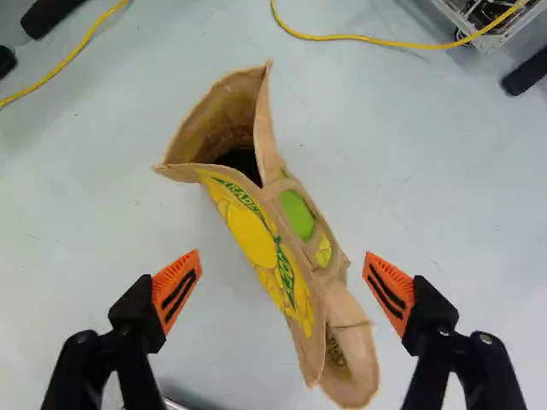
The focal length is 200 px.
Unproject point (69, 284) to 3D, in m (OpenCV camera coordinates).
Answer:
(-0.610, 0.205, 0.571)

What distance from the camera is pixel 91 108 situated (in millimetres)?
595

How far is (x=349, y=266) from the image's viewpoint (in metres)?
0.565

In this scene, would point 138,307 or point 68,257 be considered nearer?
point 138,307

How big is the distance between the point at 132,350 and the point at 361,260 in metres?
0.557

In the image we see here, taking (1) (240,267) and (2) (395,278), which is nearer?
(2) (395,278)

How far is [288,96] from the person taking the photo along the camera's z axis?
0.591 meters

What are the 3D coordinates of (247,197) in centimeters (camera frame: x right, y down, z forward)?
(-5.4, -2.4, 32.6)

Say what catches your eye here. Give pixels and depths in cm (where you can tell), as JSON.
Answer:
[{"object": "yellow cable", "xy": [367, 38]}, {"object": "bag", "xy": [252, 236], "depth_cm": 43.2}]

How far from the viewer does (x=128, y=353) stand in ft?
0.308

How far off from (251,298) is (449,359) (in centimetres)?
52.4

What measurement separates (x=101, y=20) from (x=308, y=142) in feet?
2.477

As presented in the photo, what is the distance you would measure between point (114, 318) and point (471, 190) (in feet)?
2.583

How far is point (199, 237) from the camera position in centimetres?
57.3

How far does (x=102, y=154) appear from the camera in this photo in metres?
0.588

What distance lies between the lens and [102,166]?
587 mm

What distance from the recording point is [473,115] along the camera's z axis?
0.580m
